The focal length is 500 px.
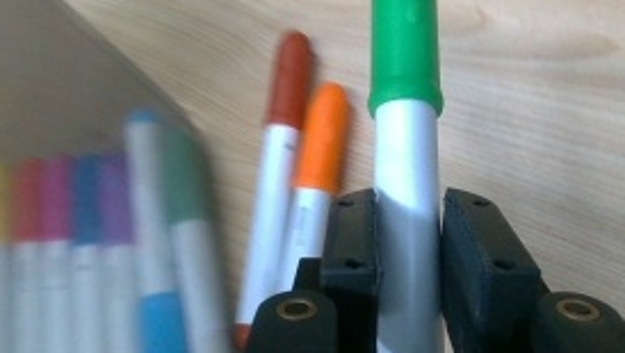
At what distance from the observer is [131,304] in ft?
0.65

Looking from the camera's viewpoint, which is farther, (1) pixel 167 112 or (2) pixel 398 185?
(1) pixel 167 112

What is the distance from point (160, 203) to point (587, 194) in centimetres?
16.7

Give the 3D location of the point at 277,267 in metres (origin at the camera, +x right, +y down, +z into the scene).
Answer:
(-0.013, 0.035, 0.191)

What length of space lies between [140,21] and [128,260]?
0.15 m

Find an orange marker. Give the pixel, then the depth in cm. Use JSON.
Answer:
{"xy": [318, 183], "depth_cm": 19.3}

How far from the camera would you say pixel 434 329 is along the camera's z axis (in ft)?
0.29

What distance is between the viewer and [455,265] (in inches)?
3.42

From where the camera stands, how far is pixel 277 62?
22.0 centimetres

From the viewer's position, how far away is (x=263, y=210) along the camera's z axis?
7.83 inches

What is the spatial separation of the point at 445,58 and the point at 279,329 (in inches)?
6.48

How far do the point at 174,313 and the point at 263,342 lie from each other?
141 millimetres

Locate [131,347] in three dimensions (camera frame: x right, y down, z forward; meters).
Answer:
(-0.066, 0.063, 0.185)

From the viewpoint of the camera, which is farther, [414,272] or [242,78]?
[242,78]

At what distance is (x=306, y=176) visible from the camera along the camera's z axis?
0.638 feet

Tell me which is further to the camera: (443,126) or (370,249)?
(443,126)

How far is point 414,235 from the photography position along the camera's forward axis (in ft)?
0.30

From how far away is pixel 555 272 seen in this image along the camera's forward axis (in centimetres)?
15.9
